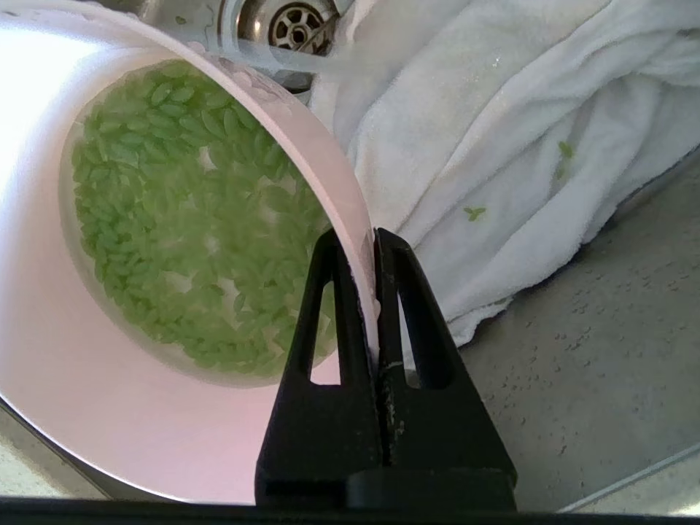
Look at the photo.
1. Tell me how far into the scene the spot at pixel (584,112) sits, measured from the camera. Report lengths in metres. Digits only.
0.357
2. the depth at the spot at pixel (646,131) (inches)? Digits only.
13.5
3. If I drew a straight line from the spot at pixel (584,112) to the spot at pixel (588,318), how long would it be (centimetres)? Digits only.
15.8
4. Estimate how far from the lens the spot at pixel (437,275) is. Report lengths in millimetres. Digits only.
403
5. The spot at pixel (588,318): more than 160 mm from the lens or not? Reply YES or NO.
YES
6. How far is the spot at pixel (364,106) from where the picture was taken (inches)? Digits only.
14.4
